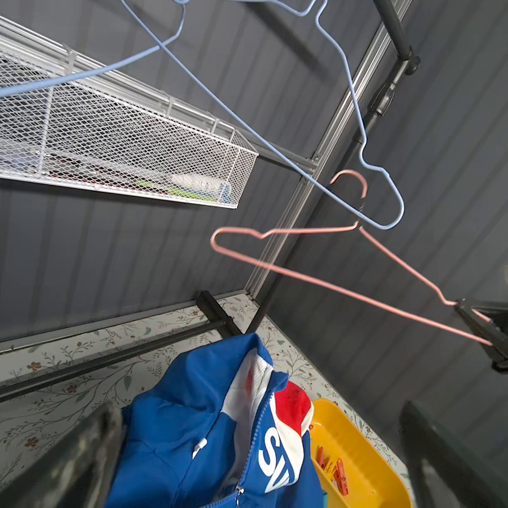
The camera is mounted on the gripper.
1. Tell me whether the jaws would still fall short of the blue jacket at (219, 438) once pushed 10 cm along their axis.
Yes
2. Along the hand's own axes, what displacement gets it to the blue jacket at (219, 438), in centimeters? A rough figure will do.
4 cm left, 22 cm down and 13 cm forward.
